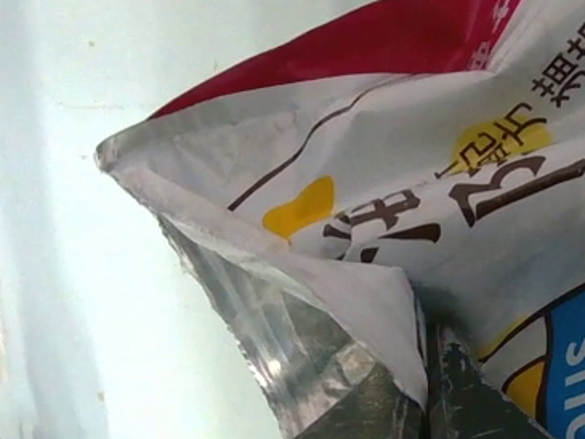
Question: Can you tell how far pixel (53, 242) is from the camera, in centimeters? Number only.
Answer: 55.1

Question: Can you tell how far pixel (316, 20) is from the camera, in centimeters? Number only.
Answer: 36.6

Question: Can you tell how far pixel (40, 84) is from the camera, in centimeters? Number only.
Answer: 52.2

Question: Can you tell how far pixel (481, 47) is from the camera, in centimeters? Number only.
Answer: 18.9

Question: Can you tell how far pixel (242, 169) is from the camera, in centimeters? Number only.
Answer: 17.4

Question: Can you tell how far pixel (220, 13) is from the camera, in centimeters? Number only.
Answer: 40.6

